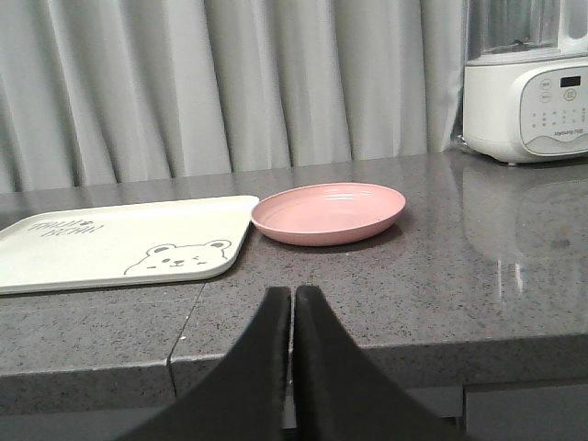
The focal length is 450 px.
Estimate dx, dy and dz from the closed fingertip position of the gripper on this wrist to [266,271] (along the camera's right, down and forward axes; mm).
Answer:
(-28, 38, 359)

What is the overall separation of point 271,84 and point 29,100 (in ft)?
1.636

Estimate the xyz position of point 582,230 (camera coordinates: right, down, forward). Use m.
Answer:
(0.312, 0.025, 0.495)

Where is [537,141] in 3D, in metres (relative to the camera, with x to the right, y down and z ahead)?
(0.382, -0.102, 0.719)

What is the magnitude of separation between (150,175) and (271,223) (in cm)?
48.3

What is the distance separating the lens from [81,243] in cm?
61.6

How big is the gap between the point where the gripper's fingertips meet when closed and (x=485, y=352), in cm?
27.2

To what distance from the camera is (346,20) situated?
894 millimetres

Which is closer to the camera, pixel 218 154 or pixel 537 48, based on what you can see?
pixel 537 48

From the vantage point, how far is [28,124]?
37.55 inches

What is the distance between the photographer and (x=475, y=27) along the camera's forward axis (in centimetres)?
84.1

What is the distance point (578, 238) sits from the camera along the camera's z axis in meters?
0.477

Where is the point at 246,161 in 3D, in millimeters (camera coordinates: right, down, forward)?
(-100, -98, 976)

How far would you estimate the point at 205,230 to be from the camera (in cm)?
61.3

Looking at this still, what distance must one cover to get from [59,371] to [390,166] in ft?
2.185

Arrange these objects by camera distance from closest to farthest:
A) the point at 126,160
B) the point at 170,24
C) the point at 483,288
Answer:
1. the point at 483,288
2. the point at 170,24
3. the point at 126,160

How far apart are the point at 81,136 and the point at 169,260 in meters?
0.562

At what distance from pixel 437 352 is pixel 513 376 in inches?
2.42

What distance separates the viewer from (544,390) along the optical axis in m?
0.361

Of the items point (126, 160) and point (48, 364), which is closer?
point (48, 364)

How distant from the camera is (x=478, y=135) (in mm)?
807

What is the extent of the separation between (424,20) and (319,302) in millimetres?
903

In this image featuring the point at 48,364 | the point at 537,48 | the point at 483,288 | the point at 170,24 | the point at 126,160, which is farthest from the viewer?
the point at 126,160

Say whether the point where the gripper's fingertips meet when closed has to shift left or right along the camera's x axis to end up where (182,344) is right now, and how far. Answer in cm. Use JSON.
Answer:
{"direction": "left", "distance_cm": 9.0}

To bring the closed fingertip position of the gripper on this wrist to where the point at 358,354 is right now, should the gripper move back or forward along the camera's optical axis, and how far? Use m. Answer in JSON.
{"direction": "back", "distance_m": 0.036}

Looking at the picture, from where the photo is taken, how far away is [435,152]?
948mm

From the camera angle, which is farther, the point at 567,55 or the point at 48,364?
the point at 567,55
